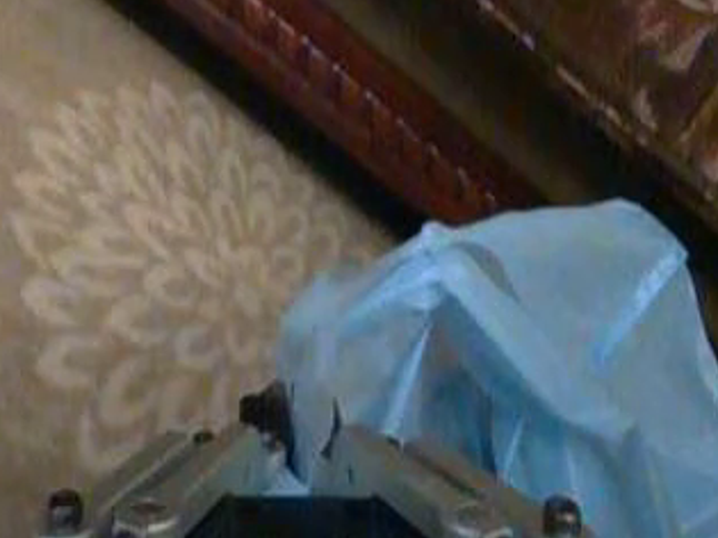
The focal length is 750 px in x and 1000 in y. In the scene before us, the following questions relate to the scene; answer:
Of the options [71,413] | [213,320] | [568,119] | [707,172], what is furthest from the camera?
[568,119]

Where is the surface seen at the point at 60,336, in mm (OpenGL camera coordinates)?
(-219, -38, -524)

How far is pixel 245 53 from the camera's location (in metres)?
0.736

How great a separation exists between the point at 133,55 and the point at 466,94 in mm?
354

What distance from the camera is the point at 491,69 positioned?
30.03 inches

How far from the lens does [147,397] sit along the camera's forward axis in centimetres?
55.0

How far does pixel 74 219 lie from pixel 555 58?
0.423 metres

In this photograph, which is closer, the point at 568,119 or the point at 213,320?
the point at 213,320

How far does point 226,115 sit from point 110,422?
1.224 feet

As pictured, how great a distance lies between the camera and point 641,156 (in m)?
0.719

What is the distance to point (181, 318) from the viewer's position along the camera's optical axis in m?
0.615

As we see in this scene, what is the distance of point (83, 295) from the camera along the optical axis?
21.98 inches

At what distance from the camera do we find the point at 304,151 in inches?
35.02

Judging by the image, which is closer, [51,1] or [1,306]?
[1,306]

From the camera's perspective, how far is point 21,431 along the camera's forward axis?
0.468 meters

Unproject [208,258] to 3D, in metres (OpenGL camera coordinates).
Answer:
(-0.140, 0.007, -0.676)

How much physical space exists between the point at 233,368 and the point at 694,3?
449 millimetres
